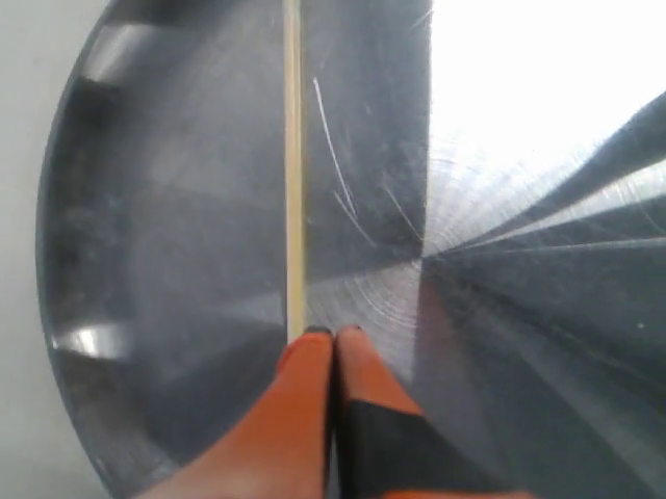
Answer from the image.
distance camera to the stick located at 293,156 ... 17.6 cm.
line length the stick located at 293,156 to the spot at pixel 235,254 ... 3.9 cm.
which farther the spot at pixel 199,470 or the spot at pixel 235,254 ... The spot at pixel 235,254.
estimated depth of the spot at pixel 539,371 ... 16.4 cm.
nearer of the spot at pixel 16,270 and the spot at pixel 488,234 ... The spot at pixel 488,234.
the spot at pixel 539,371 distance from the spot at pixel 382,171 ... 8.2 cm.
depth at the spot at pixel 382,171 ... 17.3 cm.
